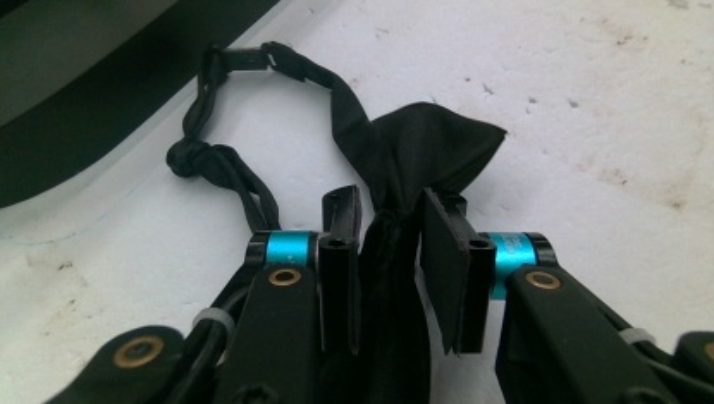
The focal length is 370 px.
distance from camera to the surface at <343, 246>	72 millimeters
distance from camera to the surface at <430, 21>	168 millimeters
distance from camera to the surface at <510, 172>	125 millimeters
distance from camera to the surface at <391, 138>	119 millimeters
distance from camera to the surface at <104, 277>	123 millimeters
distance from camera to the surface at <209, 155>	132 millimeters
